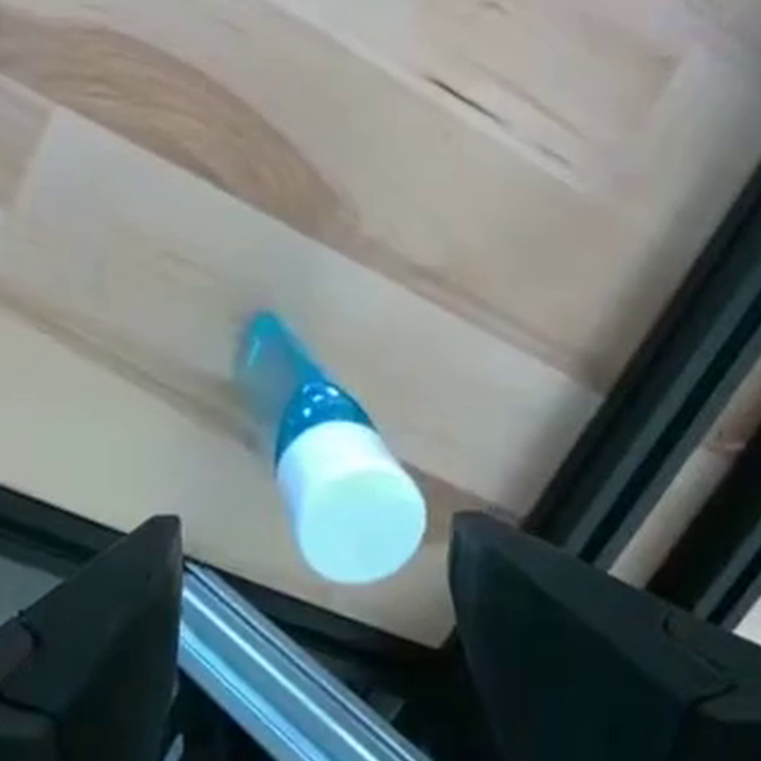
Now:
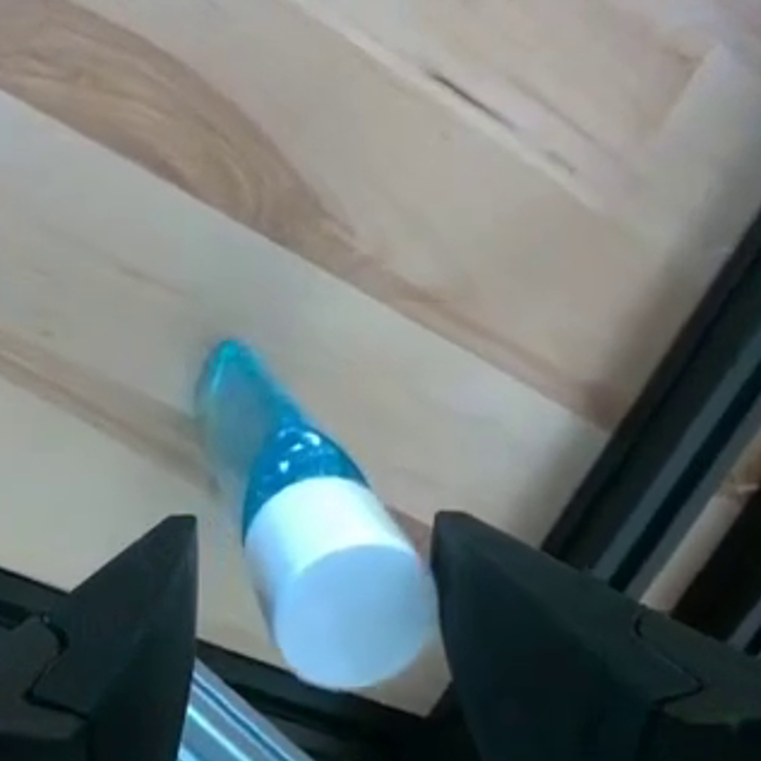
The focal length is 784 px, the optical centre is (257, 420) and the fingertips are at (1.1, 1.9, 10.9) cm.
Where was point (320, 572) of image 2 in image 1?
[334, 491]
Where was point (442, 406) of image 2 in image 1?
[450, 371]
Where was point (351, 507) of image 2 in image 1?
[362, 445]
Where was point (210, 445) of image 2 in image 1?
[249, 407]
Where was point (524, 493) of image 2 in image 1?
[526, 447]
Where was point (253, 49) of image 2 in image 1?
[275, 65]
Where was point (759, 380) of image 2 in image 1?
[733, 350]
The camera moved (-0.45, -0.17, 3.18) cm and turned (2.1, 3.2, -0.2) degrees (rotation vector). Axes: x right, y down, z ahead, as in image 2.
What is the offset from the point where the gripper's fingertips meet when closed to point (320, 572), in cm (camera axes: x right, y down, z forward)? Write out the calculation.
Match in image 1: (334, 491)
Lens distortion: small
With the camera's turn undone = (334, 491) rotated by (-2.1, -3.2, 0.2) degrees = (290, 520)
Shift in y = 520 - 572 = -52 px
Pixels from centre = 520 - 420 = 100 px
Depth = (focal length * move down - pixels from centre * move ahead) / shift = (784 * (-0.17) - 100 * 3.18) / (-52) = (-133.28 - 318) / (-52) = -451.28 / (-52) = 8.7 cm
Right of the camera = (x - centre x) * depth / focal length = (320 - 257) * 8.7 / 784 = 0.7 cm
Down from the camera = (y - centre y) * depth / focal length = (572 - 420) * 8.7 / 784 = 1.7 cm
From the fingertips = (right, down, depth) - fingertips = (0.7, 1.7, 8.7) - (1.1, 1.9, 10.9) = (-0.4, -0.2, -2.2) cm
Between the fingers? yes
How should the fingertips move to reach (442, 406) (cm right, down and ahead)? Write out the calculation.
Match in image 1: (450, 371)
Lens distortion: small
With the camera's turn undone = (450, 371) rotated by (-2.1, -3.2, 0.2) degrees = (404, 401)
Shift in x = 404 - 442 = -38 px
Pixels from centre = 404 - 257 = 147 px
Depth = (focal length * move right - pixels from centre * move ahead) / shift = (784 * (-0.45) - 147 * 3.18) / (-38) = (-352.8 - 467.46) / (-38) = -820.26 / (-38) = 21.6 cm
Right of the camera = (x - centre x) * depth / focal length = (442 - 257) * 21.6 / 784 = 5.1 cm
Down from the camera = (y - centre y) * depth / focal length = (406 - 420) * 21.6 / 784 = -0.4 cm
From the fingertips = (right, down, depth) - fingertips = (5.1, -0.4, 21.6) - (1.1, 1.9, 10.9) = (4.0, -2.3, 10.7) cm
Between the fingers? no
